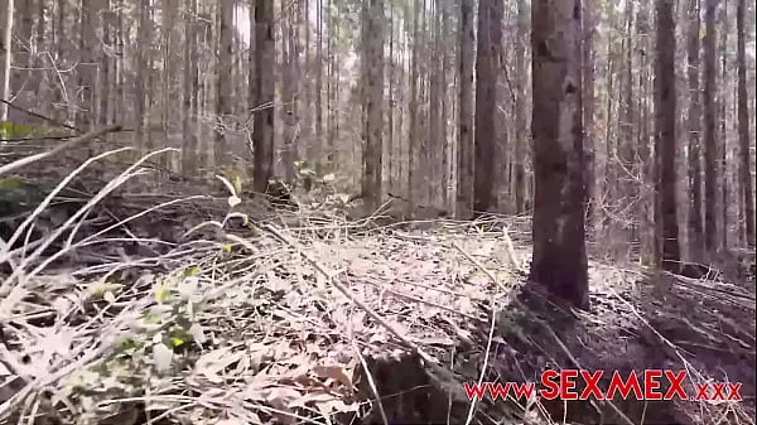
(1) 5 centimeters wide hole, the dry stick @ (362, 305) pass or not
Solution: Yes.
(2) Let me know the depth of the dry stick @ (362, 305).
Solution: Roughly 3824 millimeters from the viewpoint.
